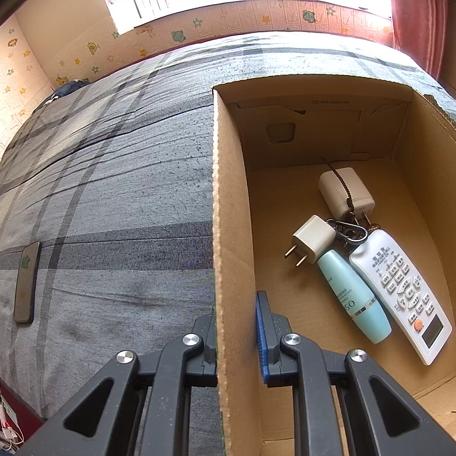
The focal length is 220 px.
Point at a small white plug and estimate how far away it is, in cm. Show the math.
Location: (313, 240)
Endpoints: (295, 231), (323, 254)
Span in pixels = √((323 - 295)² + (254 - 231)²) = 36 px
Real span ≈ 3.0 cm
Distance = focal length × real span / span in pixels = 220 × 3.0 / 36 = 18.3 cm
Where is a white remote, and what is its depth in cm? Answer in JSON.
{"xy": [401, 291], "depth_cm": 13.8}
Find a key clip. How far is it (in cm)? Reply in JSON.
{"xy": [351, 231], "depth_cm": 17.2}
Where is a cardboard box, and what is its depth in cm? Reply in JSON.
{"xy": [228, 210], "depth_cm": 10.4}
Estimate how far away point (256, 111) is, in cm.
17.7
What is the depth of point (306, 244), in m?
0.170
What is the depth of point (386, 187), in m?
0.207
